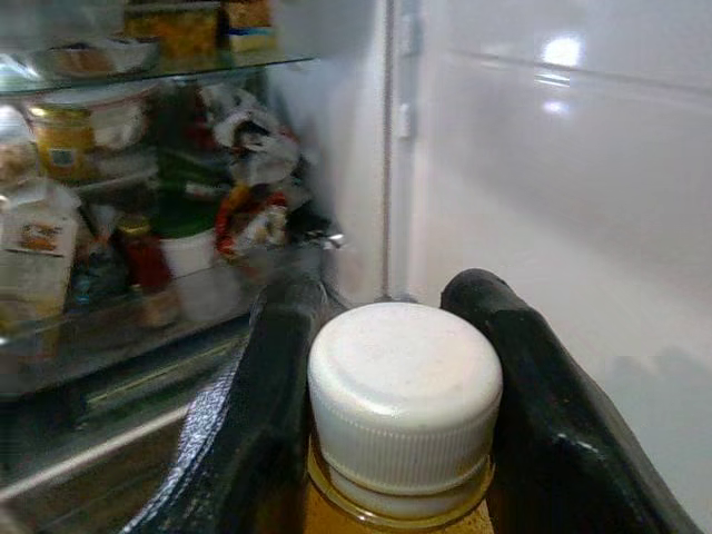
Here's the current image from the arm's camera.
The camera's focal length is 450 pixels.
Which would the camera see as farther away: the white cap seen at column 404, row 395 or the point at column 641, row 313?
point at column 641, row 313

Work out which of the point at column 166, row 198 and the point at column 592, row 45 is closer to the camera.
point at column 592, row 45

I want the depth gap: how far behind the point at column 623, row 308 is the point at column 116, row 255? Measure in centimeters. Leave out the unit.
27.5

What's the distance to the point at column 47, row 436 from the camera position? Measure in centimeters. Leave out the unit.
53.4

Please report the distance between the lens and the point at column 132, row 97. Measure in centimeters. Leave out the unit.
61.9

